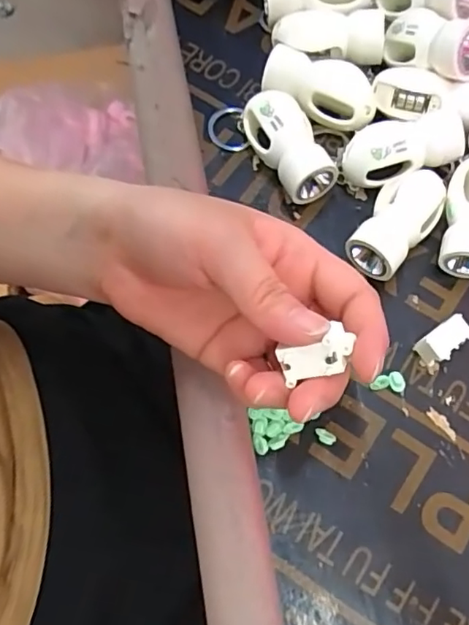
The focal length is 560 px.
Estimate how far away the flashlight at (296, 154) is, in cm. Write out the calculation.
Endpoints: (252, 96), (322, 197)
Real size ≈ 6.9 cm
Size in pixels = √((322 − 252)² + (197 − 96)²) = 123 px
Depth = focal length × real size ÷ size in pixels = 560 × 6.9 ÷ 123 = 31.4 cm
